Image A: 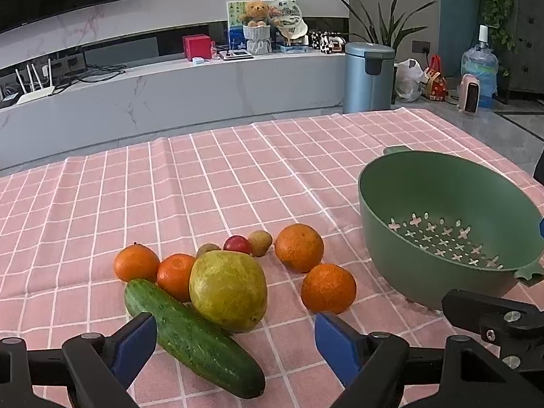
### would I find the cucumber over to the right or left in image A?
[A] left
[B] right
[A] left

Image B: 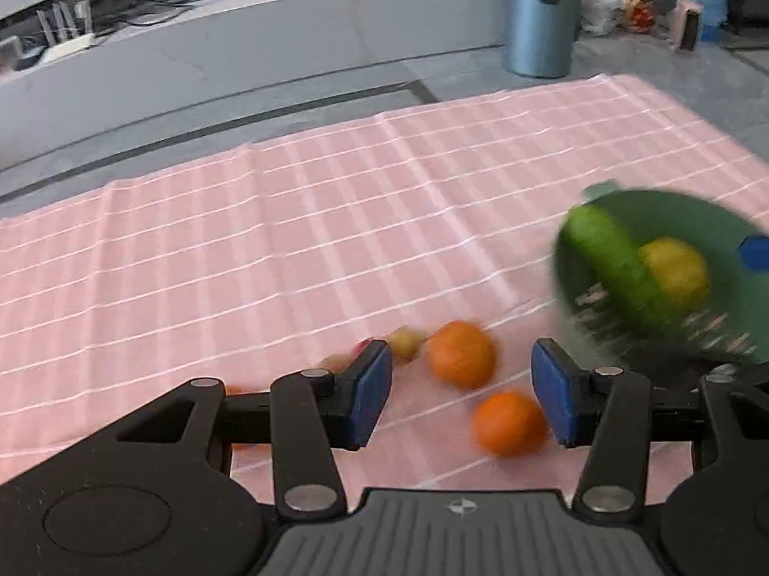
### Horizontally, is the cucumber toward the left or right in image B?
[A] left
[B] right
[B] right

